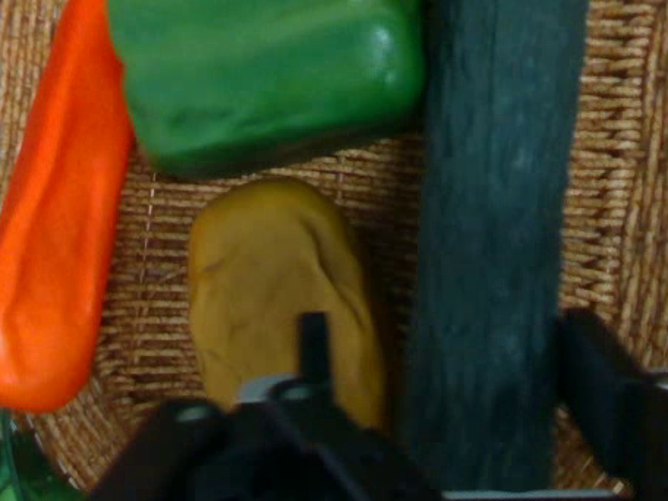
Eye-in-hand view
- Pixel (129, 40) and pixel (541, 98): which is further from the camera?
- It's pixel (129, 40).
- What's the distance to pixel (284, 161) from the camera position?
- Close to 23.7 centimeters.
- Along the viewing direction, how far away is pixel (514, 183)?
- I'd say 18.6 centimeters.
- Give me the direct distance from pixel (38, 56) to pixel (541, 98).
- That's roughly 16.6 centimeters.
- How far is pixel (38, 56) from me, looking through this camera?
- It's about 27.9 centimeters away.
